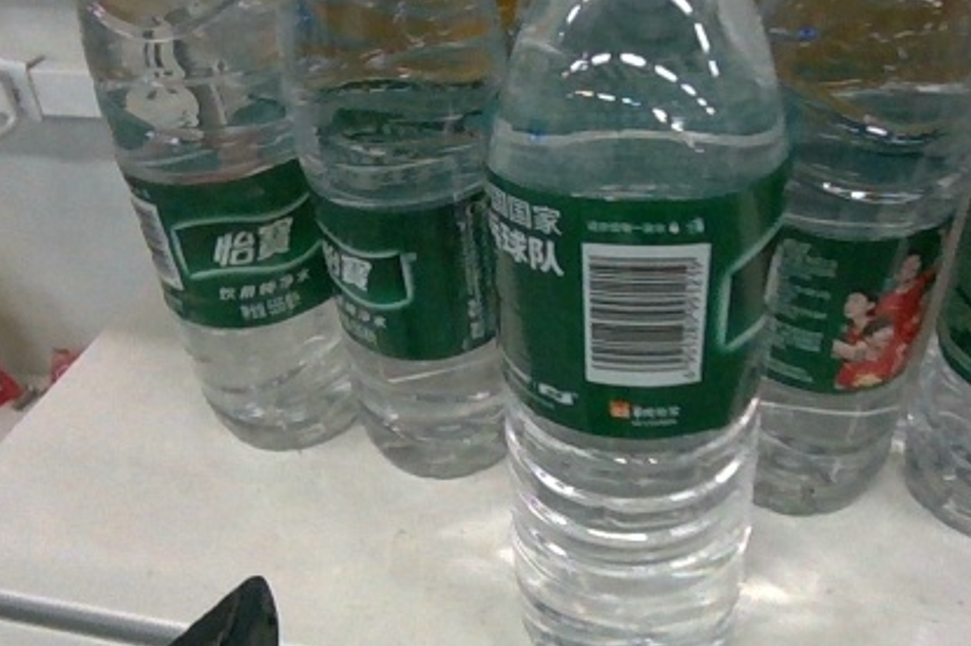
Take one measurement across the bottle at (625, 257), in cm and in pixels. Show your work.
Actual span ~ 4.9 cm
Endpoints: (499, 257), (768, 257)
Span in the image = 768 - 499 = 269 px
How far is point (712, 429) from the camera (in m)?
0.19
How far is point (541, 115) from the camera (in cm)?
15.8
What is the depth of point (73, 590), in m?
0.31
